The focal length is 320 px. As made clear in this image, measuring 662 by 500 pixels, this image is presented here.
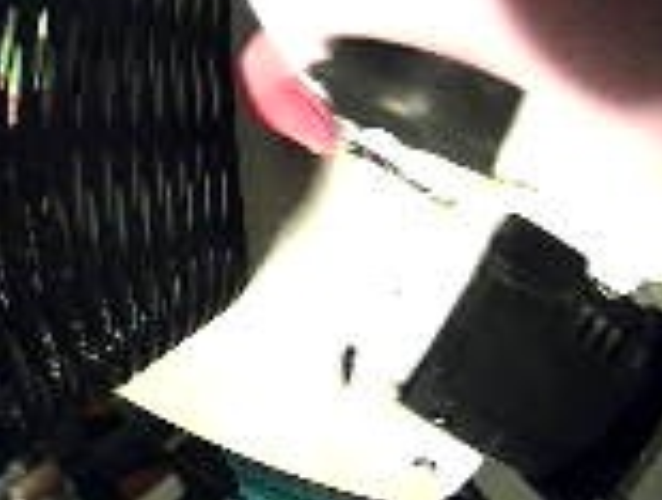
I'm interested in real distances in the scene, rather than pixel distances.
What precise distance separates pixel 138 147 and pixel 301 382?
0.120 m

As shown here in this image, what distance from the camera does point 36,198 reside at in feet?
0.195

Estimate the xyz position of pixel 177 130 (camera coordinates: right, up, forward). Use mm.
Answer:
(-51, 40, 98)

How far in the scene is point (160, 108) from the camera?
0.297 feet

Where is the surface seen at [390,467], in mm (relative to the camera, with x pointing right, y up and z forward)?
(28, -102, 132)

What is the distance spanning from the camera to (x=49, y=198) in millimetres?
62

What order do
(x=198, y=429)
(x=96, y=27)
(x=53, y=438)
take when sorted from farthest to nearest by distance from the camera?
(x=53, y=438)
(x=198, y=429)
(x=96, y=27)

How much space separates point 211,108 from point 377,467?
173 mm

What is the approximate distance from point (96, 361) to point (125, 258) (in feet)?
0.107

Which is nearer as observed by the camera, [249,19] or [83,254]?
[83,254]

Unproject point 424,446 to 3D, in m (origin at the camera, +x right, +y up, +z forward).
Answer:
(0.040, -0.083, 0.120)

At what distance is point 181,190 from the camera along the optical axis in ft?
0.336

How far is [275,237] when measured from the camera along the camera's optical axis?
0.130m

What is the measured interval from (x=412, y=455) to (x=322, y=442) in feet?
0.160

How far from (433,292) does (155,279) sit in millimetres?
91

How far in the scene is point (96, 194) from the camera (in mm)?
74

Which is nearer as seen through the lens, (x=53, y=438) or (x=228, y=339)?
(x=228, y=339)

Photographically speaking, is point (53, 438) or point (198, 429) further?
point (53, 438)

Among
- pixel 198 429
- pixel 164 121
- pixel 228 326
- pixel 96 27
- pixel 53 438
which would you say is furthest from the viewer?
pixel 53 438

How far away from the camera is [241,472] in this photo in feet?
0.939

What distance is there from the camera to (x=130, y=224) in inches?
3.38

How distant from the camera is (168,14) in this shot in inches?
3.36

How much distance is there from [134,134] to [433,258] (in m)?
0.100
